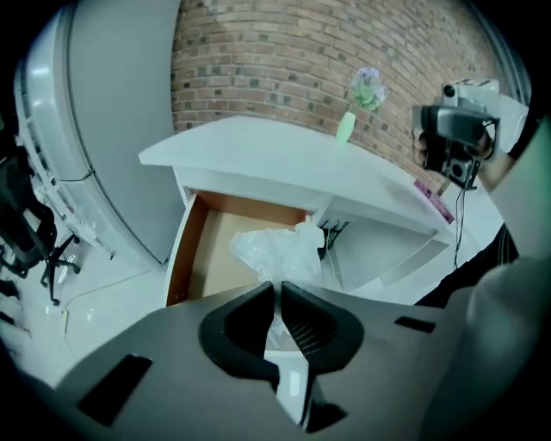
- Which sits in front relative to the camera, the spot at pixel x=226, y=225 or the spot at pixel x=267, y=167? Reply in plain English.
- The closer one is the spot at pixel x=267, y=167.
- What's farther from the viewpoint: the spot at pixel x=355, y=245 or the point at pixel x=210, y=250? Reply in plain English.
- Looks like the spot at pixel x=355, y=245.
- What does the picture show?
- A fisheye view from a black gripper holding a crumpled white plastic bag near an open drawer in a white table, with a brick wall behind.
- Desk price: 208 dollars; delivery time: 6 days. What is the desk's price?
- 208 dollars
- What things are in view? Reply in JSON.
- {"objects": ["white table", "open drawer", "white plastic bag", "vase with flowers", "brick wall", "tall grey cabinet", "black office chair", "black gripper"]}
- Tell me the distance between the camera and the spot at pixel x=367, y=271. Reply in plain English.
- I'd say 0.675m.
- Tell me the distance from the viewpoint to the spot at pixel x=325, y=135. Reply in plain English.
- 0.599m.
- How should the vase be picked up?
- Grip its body gently and keep it upright.
